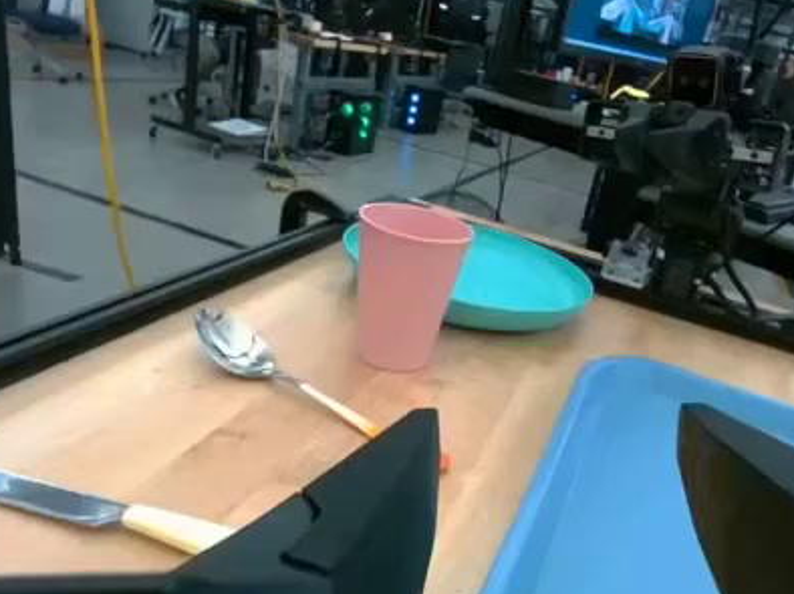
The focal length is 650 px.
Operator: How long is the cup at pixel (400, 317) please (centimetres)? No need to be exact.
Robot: 13 cm.
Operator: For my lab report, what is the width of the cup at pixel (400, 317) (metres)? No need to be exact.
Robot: 0.07 m.
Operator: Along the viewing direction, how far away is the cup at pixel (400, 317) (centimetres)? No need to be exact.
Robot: 46 cm.
